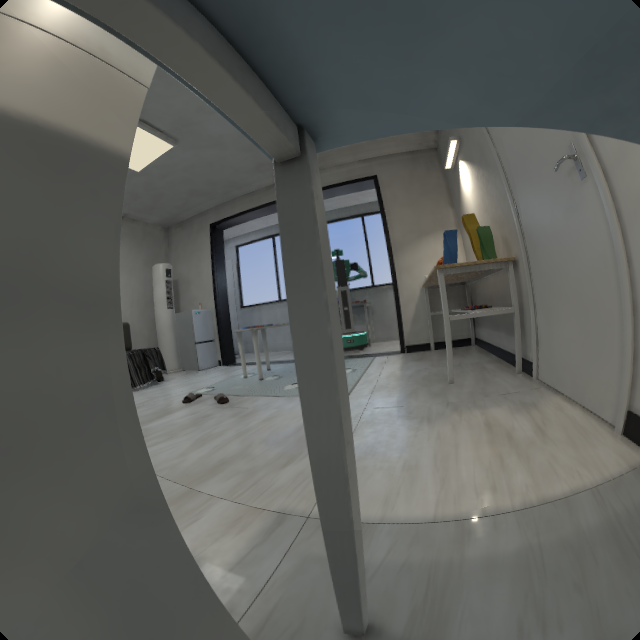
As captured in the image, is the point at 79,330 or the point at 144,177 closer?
the point at 79,330

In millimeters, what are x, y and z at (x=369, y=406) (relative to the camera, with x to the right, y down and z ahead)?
(284, 496, 1473)

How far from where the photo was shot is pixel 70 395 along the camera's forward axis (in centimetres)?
8.9

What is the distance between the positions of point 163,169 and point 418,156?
3.247m

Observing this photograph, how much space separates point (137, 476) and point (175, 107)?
2.804 metres

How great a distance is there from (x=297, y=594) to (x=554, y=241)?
1592 millimetres

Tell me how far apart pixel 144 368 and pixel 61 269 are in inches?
127.46

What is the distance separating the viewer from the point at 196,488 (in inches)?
29.16

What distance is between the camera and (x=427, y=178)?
2.906 metres

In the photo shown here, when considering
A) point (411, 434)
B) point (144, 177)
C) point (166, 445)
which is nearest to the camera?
point (411, 434)

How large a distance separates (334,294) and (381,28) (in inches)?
8.73

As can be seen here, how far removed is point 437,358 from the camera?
2.492 metres

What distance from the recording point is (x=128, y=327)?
3116mm

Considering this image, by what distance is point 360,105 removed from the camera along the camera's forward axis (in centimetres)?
18.8

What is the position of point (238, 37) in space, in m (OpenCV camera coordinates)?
(-0.053, -0.183, 0.099)

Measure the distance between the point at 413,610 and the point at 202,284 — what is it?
446.1 cm

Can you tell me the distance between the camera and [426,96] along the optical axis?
0.170 meters

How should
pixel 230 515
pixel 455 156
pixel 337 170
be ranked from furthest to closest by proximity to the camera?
pixel 337 170
pixel 455 156
pixel 230 515

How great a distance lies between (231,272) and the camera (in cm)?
564.2

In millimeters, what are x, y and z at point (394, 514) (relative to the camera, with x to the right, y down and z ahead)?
(195, 508, 557)

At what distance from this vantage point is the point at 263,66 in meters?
0.131

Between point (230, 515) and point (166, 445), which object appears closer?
point (230, 515)

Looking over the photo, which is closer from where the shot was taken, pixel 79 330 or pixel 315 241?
pixel 79 330
